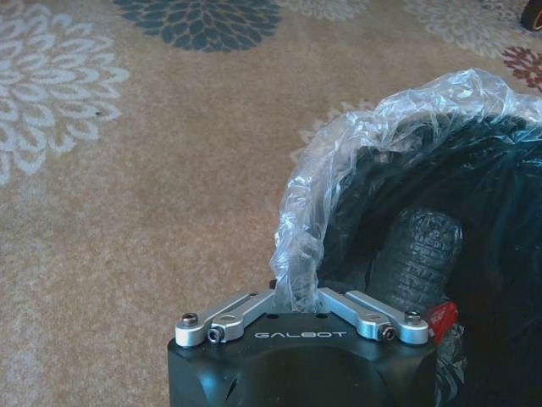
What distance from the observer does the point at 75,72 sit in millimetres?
596

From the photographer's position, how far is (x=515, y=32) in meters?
1.041

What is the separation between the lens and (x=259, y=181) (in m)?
0.559

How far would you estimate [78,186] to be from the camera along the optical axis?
48.8 cm

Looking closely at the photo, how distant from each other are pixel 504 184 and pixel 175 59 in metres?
0.632

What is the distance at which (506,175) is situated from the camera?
217mm

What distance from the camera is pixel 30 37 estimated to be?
61.5 cm

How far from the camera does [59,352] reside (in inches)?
15.02

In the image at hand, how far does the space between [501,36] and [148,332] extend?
4.080 ft

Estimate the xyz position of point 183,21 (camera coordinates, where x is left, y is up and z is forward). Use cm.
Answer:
(19.7, 41.3, 73.2)

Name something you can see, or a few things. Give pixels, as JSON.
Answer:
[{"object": "bin", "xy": [474, 238]}, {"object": "clear plastic liner", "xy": [339, 162]}]

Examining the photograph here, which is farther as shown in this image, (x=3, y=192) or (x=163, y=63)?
(x=163, y=63)

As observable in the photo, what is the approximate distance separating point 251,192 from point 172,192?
12.5cm

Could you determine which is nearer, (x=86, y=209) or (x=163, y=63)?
(x=86, y=209)

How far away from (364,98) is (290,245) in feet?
2.110

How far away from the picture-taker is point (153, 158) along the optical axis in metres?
0.539

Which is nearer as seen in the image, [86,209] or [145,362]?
[145,362]

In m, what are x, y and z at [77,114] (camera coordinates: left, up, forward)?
(0.325, 0.157, 0.552)
